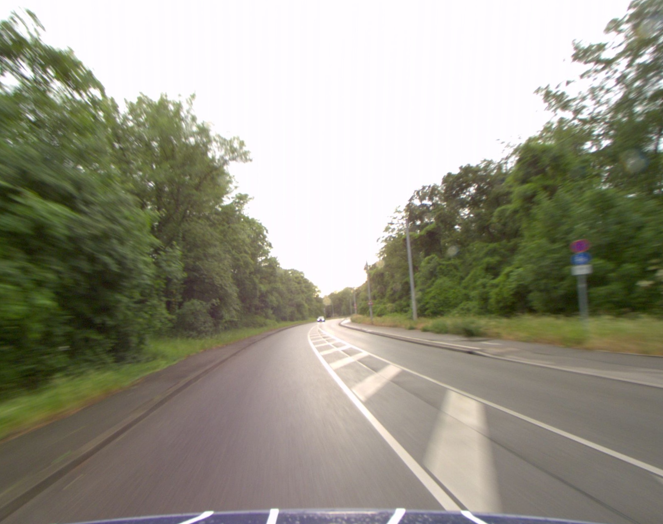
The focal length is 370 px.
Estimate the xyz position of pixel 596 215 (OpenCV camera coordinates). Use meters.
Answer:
(11.40, -1.80, 19.00)

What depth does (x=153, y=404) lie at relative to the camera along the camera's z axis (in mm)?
6591

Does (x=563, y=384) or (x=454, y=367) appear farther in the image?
(x=454, y=367)

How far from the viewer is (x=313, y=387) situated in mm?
8612

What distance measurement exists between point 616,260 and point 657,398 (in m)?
12.9

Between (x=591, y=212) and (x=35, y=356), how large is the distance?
74.9 feet

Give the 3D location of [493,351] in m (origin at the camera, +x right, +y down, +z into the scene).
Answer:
(5.71, 3.33, 14.17)

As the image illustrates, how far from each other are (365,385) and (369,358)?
17.5ft

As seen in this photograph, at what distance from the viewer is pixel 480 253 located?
33.7 m

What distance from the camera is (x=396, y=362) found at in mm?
12941

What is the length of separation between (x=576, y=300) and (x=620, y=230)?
4.64 m

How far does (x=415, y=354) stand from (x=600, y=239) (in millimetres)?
9953

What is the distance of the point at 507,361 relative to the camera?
40.1 ft

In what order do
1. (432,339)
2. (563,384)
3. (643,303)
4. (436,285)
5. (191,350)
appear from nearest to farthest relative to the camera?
1. (563,384)
2. (191,350)
3. (643,303)
4. (432,339)
5. (436,285)

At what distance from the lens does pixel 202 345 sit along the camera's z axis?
1793cm

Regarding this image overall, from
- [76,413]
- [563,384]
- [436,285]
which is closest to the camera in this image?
[76,413]

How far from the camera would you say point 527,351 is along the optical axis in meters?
14.0

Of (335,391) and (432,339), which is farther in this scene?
(432,339)

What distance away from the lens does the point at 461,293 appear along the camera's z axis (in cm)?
3339

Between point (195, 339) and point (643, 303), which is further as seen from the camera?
point (195, 339)

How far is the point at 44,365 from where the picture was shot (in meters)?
7.16

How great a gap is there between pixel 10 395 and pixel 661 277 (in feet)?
71.1

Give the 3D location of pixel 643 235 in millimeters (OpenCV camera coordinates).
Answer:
(12242, -814, 17434)
